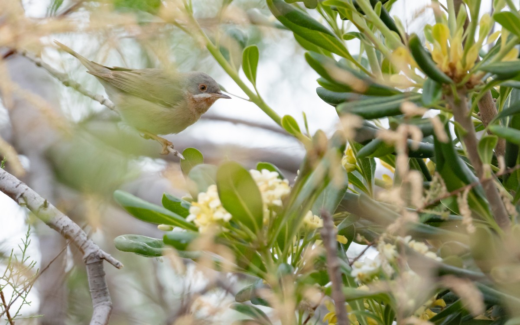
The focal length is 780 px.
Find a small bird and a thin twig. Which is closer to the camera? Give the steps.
Small bird: at (155, 96), depth ≈ 58.1 cm
Thin twig: at (67, 80), depth ≈ 44.7 cm
Comparison: 44.7 < 58.1
Closer: thin twig
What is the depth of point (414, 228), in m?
0.282
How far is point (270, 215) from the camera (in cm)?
27.6
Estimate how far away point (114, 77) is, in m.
0.569
